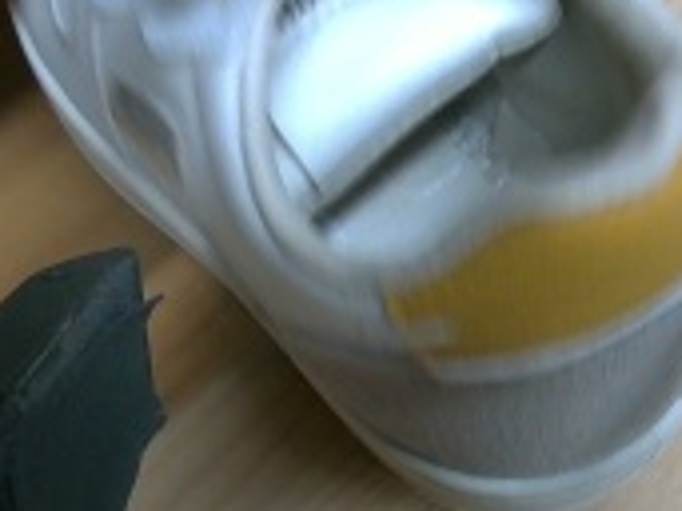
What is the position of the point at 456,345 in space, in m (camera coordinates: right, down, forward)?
(0.014, 0.011, 0.107)

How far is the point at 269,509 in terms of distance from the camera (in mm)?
151

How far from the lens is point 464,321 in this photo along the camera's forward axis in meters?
0.106

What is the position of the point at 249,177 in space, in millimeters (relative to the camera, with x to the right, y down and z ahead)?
(-12, -10, 121)

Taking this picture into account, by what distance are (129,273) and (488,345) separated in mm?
43

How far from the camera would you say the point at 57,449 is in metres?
0.079

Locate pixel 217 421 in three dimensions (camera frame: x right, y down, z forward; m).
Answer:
(-0.023, 0.031, 0.161)

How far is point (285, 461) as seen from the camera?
0.155 meters

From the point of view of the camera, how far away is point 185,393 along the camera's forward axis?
0.539 feet

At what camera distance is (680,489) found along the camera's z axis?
14.4 centimetres

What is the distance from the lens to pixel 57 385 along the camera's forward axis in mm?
79

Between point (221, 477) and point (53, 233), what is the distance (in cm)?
6.6

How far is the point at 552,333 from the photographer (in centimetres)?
10.5

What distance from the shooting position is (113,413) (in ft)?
0.302
